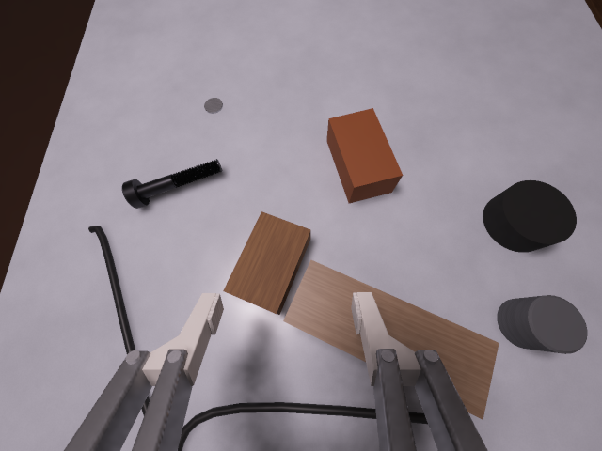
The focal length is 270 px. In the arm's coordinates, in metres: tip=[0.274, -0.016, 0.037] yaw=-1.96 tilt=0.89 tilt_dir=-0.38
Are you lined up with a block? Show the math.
Block: at (269, 262)
Spot straight below the gripper: (291, 304)
Gap right in the picture: about -0.018 m
Gap up in the picture: about 0.030 m
Picture right, in the arm's axes = (cos(yaw), sin(yaw)) = (cos(-1.96), sin(-1.96)) = (-0.379, -0.925)
Picture up, in the arm's axes = (-sin(yaw), cos(yaw)) = (0.925, -0.379)
Move = gap right * picture right + gap up * picture up = -0.018 * (-0.379, -0.925) + 0.030 * (0.925, -0.379) = (0.035, 0.005) m
Goal = tip + move = (0.274, -0.016) + (0.035, 0.005) = (0.309, -0.011) m
Length of the move = sqrt(0.035^2 + 0.005^2) = 0.035 m
Lined up (within 0.02 m)? 0.035 >= 0.02, so no
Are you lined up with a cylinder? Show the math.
Cylinder: at (543, 324)
Spot straight below the gripper: (291, 304)
Gap right in the picture: about 0.149 m
Gap up in the picture: about -0.011 m
Picture right, in the arm's axes = (cos(yaw), sin(yaw)) = (cos(-1.96), sin(-1.96)) = (-0.379, -0.925)
Picture up, in the arm's axes = (-sin(yaw), cos(yaw)) = (0.925, -0.379)
Move = gap right * picture right + gap up * picture up = 0.149 * (-0.379, -0.925) + (-0.011) * (0.925, -0.379) = (-0.067, -0.134) m
Goal = tip + move = (0.274, -0.016) + (-0.067, -0.134) = (0.207, -0.150) m
Length of the move = sqrt((-0.067)^2 + (-0.134)^2) = 0.150 m
Lined up (within 0.02 m)? 0.150 >= 0.02, so no
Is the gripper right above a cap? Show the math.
Cap: at (530, 216)
Spot straight below the gripper: (291, 304)
Gap right in the picture: about 0.166 m
Gap up in the picture: about 0.061 m
Picture right, in the arm's axes = (cos(yaw), sin(yaw)) = (cos(-1.96), sin(-1.96)) = (-0.379, -0.925)
Picture up, in the arm's axes = (-sin(yaw), cos(yaw)) = (0.925, -0.379)
Move = gap right * picture right + gap up * picture up = 0.166 * (-0.379, -0.925) + 0.061 * (0.925, -0.379) = (-0.006, -0.177) m
Goal = tip + move = (0.274, -0.016) + (-0.006, -0.177) = (0.268, -0.193) m
Length of the move = sqrt((-0.006)^2 + (-0.177)^2) = 0.177 m
Lined up (within 0.02 m)? 0.177 >= 0.02, so no
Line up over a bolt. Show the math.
Bolt: at (147, 190)
Spot straight below the gripper: (291, 304)
Gap right in the picture: about -0.119 m
Gap up in the picture: about 0.091 m
Picture right, in the arm's axes = (cos(yaw), sin(yaw)) = (cos(-1.96), sin(-1.96)) = (-0.379, -0.925)
Picture up, in the arm's axes = (-sin(yaw), cos(yaw)) = (0.925, -0.379)
Move = gap right * picture right + gap up * picture up = -0.119 * (-0.379, -0.925) + 0.091 * (0.925, -0.379) = (0.129, 0.076) m
Goal = tip + move = (0.274, -0.016) + (0.129, 0.076) = (0.403, 0.060) m
Length of the move = sqrt(0.129^2 + 0.076^2) = 0.150 m
Lined up before moving (within 0.02 m)? 0.150 >= 0.02, so no
